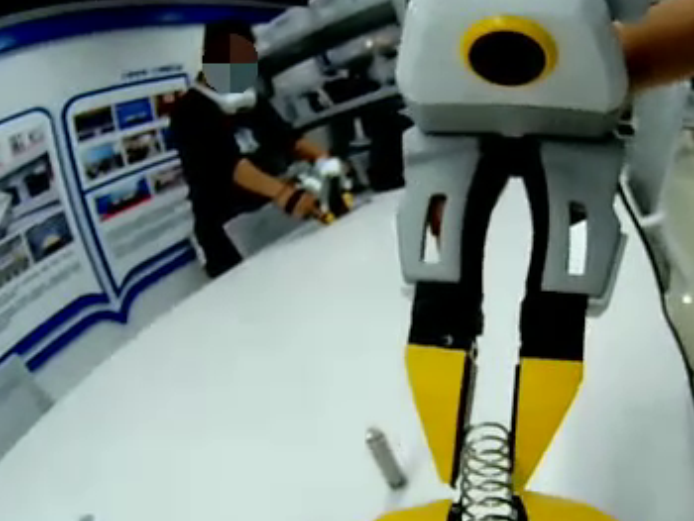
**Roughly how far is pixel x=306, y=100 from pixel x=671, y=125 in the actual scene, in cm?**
207.5 cm.

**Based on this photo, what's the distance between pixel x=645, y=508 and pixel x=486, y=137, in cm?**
24.1 cm.

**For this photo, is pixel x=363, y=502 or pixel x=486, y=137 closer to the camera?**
Pixel x=486, y=137.

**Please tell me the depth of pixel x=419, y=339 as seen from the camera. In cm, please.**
13.2 cm.

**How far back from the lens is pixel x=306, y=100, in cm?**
244.1 cm.

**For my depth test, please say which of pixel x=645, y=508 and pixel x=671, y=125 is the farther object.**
Pixel x=671, y=125.

